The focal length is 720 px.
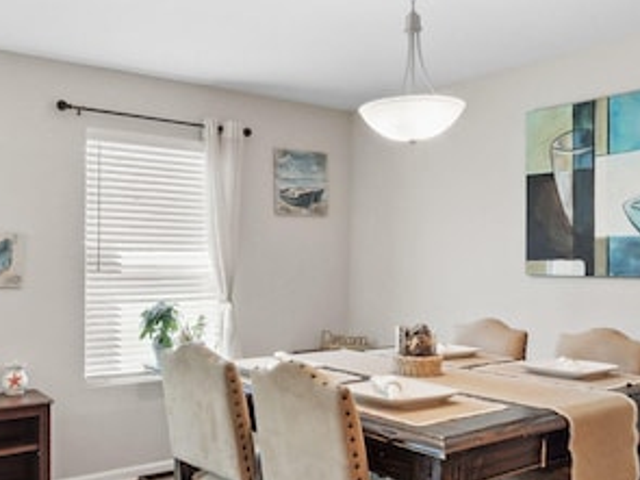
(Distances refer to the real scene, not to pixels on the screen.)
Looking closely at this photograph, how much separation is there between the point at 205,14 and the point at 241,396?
191 cm

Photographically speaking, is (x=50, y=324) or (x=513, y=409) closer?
(x=513, y=409)

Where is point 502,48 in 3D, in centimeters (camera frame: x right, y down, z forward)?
(98, -102, 389)

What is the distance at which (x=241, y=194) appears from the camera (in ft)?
15.8

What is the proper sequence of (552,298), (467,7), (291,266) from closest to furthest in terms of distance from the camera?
1. (467,7)
2. (552,298)
3. (291,266)

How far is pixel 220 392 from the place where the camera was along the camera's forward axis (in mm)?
2260

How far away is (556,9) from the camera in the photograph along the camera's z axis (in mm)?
3297

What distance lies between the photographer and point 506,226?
424 centimetres

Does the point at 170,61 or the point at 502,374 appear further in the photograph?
the point at 170,61

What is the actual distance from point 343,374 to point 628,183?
1906 mm

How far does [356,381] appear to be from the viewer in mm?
2507

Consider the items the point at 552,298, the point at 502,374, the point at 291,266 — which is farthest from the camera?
the point at 291,266

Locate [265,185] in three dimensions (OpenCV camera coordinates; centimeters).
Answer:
(-37, -37, 494)

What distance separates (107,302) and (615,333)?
9.31 ft

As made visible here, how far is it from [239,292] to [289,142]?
1.12 meters

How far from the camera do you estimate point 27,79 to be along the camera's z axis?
4015 mm

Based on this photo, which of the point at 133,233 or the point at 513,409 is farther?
the point at 133,233

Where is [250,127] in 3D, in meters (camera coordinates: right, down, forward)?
(-0.47, -0.76, 4.88)

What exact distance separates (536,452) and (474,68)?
272 centimetres

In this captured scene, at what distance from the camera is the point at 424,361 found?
2631 millimetres

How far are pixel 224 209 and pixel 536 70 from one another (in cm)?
207

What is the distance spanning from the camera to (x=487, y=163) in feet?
14.3

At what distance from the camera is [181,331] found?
173 inches
